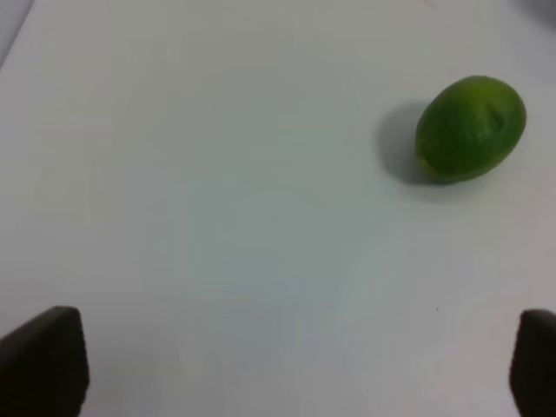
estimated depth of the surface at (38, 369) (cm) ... 10.2
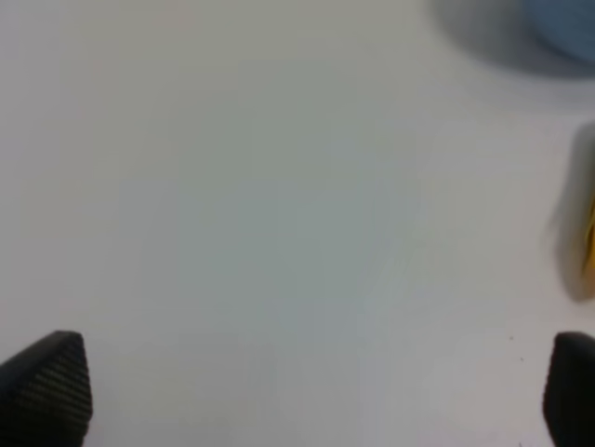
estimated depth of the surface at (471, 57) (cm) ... 56.5
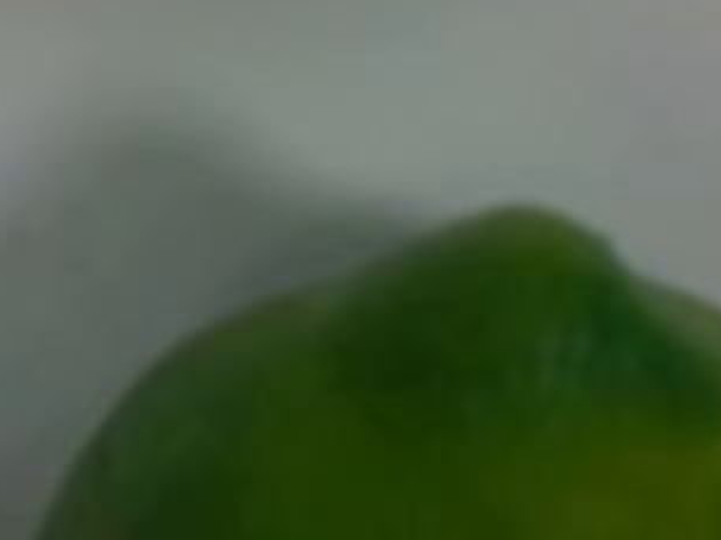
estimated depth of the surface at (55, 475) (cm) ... 11.9
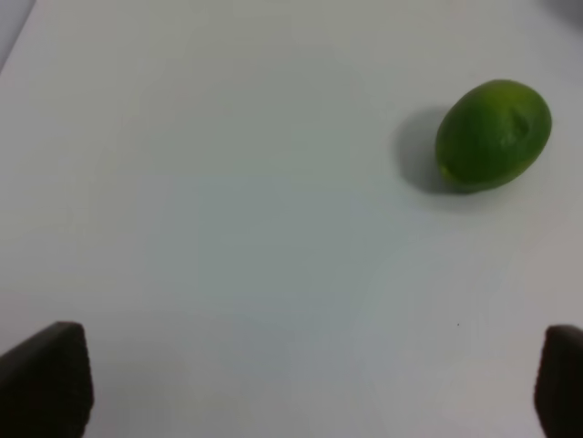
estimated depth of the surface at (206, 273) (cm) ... 38.0
